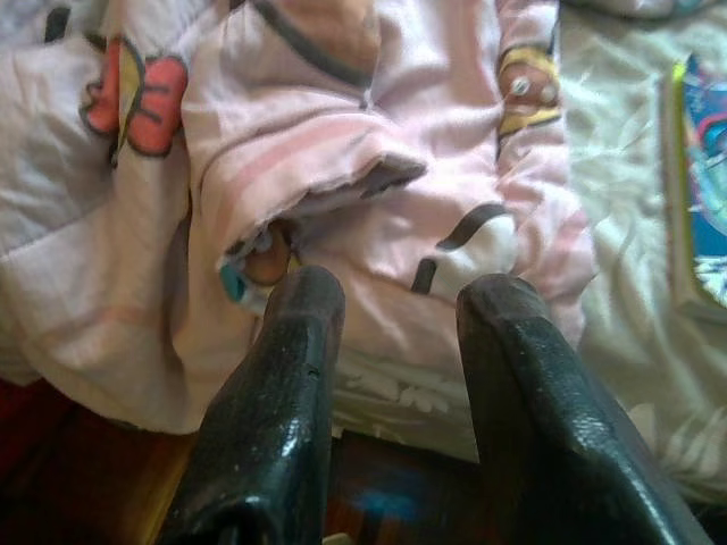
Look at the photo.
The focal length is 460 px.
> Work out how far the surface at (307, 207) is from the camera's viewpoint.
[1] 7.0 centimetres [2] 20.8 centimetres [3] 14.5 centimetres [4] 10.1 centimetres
2
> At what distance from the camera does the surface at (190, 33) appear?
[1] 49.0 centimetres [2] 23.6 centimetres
2
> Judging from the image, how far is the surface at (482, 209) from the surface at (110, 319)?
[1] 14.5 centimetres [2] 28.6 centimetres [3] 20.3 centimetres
3
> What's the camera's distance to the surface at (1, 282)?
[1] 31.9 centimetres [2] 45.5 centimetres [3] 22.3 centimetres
3
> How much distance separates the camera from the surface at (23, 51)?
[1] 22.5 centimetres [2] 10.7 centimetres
1
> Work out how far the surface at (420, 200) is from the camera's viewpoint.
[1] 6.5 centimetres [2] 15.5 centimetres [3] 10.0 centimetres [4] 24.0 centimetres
4
